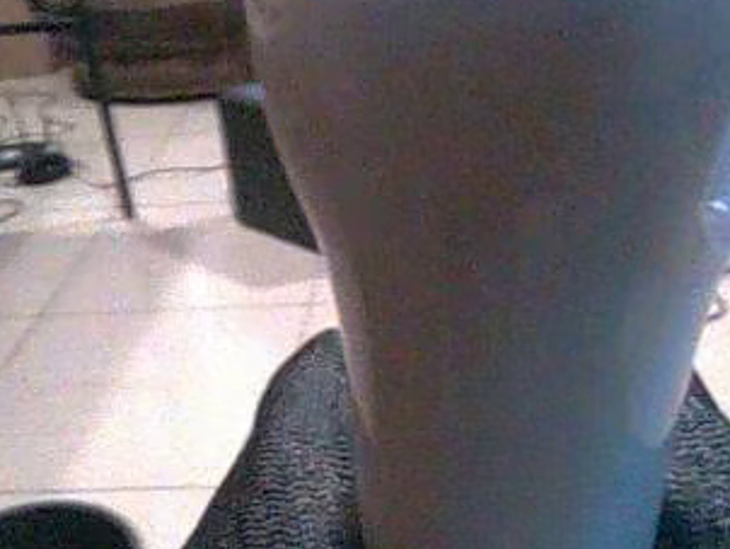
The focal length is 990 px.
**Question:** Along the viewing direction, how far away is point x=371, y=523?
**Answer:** Point x=371, y=523 sits about 61 millimetres away.

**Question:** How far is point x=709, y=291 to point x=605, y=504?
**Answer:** It's about 14 millimetres.

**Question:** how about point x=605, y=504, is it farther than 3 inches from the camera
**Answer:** No

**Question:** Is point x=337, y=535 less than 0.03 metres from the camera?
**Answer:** No

